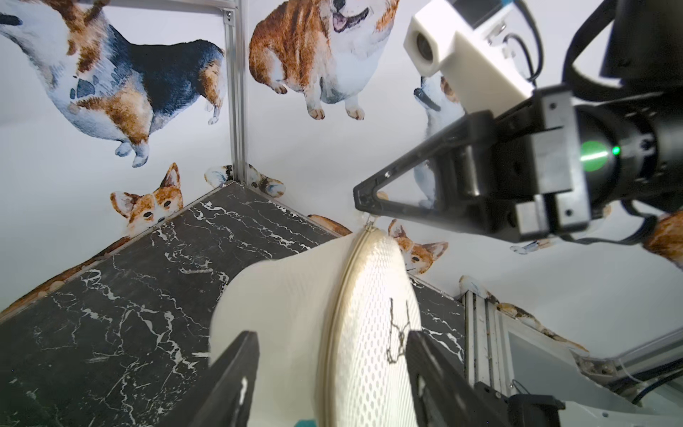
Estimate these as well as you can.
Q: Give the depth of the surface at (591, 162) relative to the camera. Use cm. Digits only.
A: 14.7
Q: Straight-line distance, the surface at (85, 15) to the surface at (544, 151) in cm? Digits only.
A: 55.9
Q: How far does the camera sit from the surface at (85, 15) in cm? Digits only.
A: 33.8
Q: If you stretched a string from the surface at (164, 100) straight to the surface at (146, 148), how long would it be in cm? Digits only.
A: 10.0
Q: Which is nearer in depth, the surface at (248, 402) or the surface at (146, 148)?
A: surface at (248, 402)
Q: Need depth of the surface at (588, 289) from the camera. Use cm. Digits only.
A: 49.2
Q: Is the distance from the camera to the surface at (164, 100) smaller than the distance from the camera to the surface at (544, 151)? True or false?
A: false
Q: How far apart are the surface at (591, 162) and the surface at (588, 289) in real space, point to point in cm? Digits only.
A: 53.5
